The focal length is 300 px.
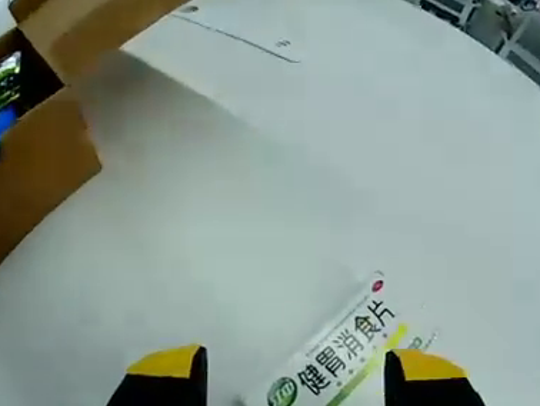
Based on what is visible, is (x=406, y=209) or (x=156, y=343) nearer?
(x=156, y=343)

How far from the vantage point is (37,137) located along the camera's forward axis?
0.158 metres

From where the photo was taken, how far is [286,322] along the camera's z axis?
0.183m

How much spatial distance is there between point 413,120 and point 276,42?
21.5 cm

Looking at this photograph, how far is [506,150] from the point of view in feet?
1.051

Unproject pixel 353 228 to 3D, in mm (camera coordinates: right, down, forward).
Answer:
(65, 19, 227)

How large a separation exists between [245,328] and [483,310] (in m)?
0.197

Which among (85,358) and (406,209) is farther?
(406,209)

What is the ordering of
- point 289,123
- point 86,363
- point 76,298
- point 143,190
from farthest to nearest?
point 289,123
point 143,190
point 76,298
point 86,363

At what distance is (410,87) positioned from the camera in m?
0.357

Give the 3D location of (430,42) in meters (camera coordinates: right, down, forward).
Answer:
(0.320, -0.333, 0.485)

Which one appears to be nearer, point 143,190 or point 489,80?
point 143,190

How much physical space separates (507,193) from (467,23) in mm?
2521

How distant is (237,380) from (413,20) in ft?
2.464

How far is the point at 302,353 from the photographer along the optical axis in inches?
6.62

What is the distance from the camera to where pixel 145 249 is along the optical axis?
7.90 inches

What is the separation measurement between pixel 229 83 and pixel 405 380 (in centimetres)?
31.6

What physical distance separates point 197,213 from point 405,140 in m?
0.222

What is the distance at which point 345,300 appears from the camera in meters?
0.194

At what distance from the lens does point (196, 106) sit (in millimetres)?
288

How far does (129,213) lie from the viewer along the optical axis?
21.5 centimetres

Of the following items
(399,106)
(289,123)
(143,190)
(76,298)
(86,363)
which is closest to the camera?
(86,363)

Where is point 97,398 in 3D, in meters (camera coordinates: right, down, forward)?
(-0.112, 0.122, 0.138)
